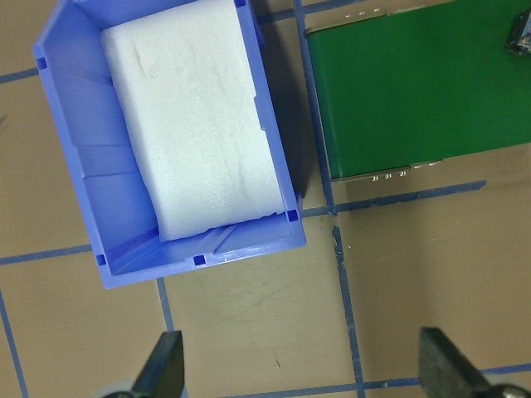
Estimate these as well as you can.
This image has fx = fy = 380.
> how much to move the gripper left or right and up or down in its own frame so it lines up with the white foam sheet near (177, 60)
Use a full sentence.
The alignment correction needed for the white foam sheet near (177, 60) in the gripper frame is 118 millimetres to the left and 186 millimetres up.
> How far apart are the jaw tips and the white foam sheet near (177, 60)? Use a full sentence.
From the end effector fingertips to the white foam sheet it is 375 millimetres.
